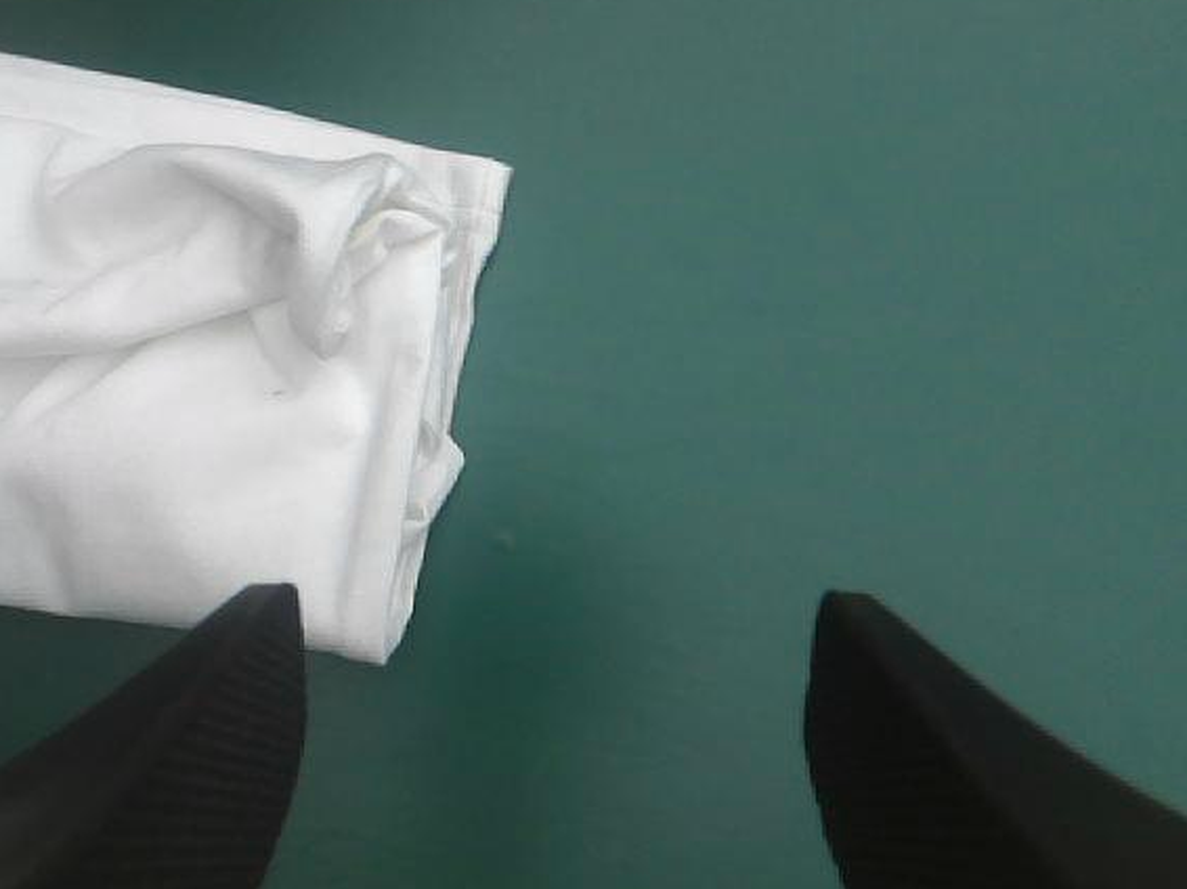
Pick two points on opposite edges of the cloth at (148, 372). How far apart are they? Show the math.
Physical size ≈ 14.9 cm
Endpoints: (108, 618), (195, 94)
Size in the image = √((195 - 108)² + (618 - 94)²) = 531 px
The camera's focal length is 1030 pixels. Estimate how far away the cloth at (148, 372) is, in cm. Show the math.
Distance from the camera = focal length × physical size / size in the image = 1030 × 14.9 / 531 = 28.9 cm
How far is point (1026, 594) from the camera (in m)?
0.298
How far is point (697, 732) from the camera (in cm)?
28.9
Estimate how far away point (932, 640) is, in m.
0.295
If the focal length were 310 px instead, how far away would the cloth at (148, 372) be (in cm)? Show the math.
Distance from the camera = focal length × physical size / size in the image = 310 × 14.9 / 531 = 8.7 cm
